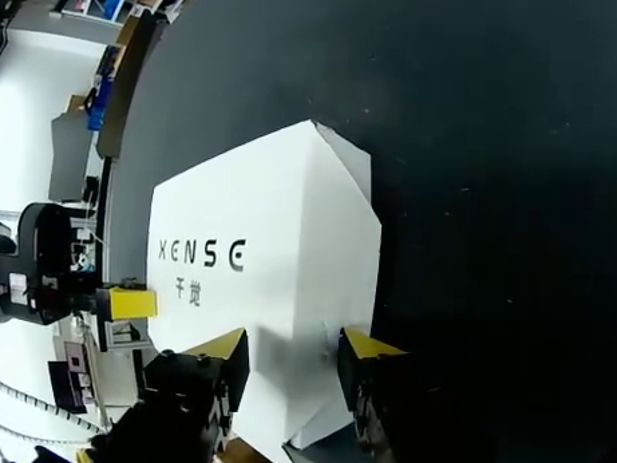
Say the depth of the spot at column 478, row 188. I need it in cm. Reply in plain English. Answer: Looking through the camera, the spot at column 478, row 188 is about 9.8 centimetres away.
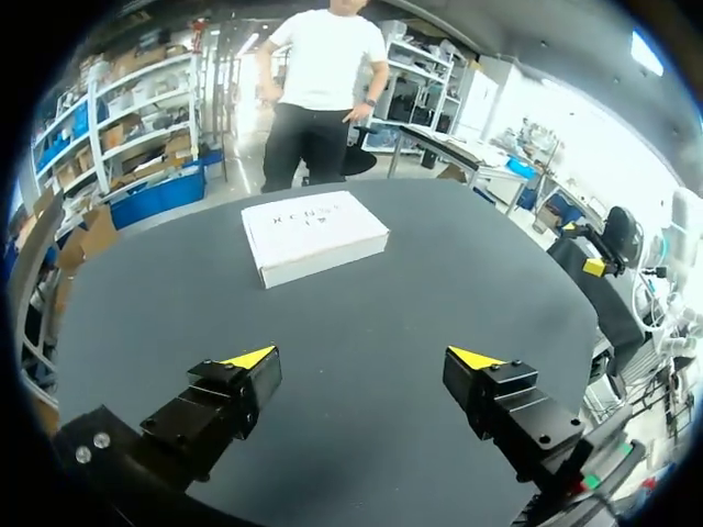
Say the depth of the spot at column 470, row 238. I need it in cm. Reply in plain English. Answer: Looking through the camera, the spot at column 470, row 238 is about 48.2 centimetres away.
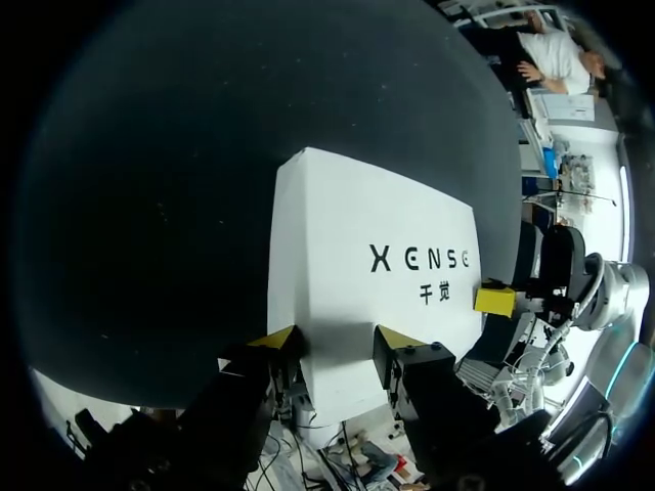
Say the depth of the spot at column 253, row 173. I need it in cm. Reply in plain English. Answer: Looking through the camera, the spot at column 253, row 173 is about 13.0 centimetres away.
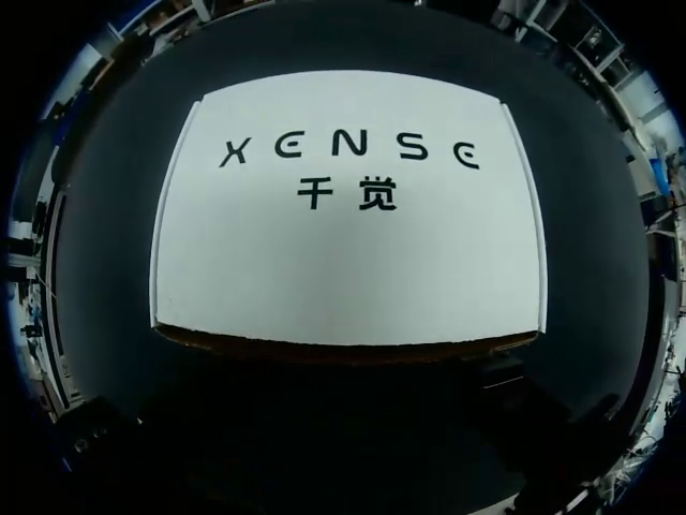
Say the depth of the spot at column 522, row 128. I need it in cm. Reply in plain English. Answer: Looking through the camera, the spot at column 522, row 128 is about 14.2 centimetres away.
